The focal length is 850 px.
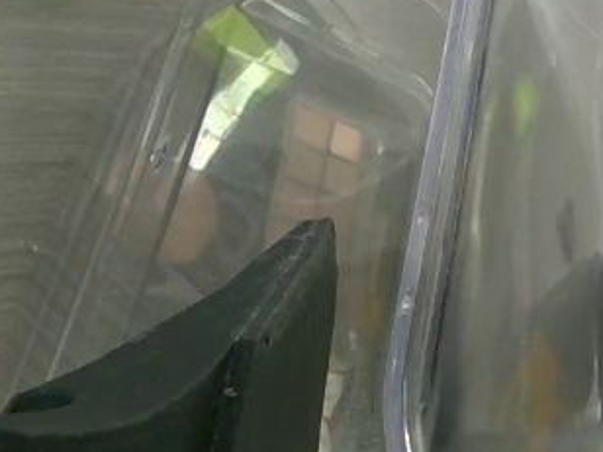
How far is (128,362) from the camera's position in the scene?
0.091m

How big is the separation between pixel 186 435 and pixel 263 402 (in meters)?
0.025

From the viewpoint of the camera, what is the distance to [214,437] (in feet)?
0.268

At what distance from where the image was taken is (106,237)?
437 mm

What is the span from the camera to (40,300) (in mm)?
425

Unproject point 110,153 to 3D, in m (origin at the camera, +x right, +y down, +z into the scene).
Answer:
(-0.095, -0.038, 0.455)

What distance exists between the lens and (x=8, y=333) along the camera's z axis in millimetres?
415

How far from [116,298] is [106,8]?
16.1 centimetres

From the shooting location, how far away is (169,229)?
431 millimetres

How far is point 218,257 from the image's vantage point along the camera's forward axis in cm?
42.3

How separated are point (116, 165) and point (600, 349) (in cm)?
37.5

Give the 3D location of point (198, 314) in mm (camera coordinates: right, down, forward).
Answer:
(-11, 10, 105)

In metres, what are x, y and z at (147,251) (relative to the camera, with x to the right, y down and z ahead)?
(-0.071, 0.011, 0.431)

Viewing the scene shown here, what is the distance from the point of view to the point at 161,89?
0.464m

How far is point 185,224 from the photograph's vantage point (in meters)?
0.430
